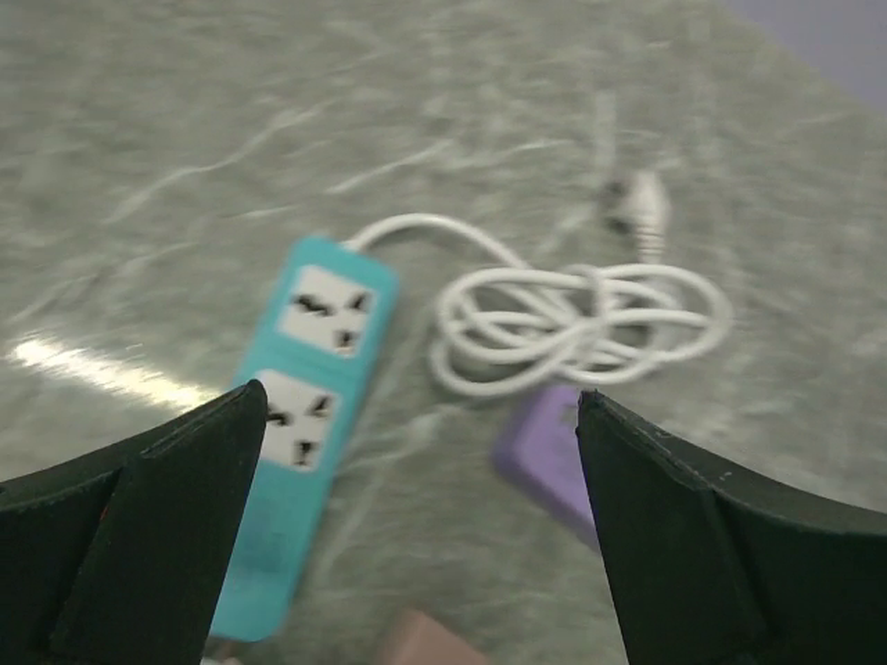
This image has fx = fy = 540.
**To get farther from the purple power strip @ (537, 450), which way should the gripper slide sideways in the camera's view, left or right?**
left

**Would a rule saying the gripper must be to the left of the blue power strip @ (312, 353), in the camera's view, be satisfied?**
no

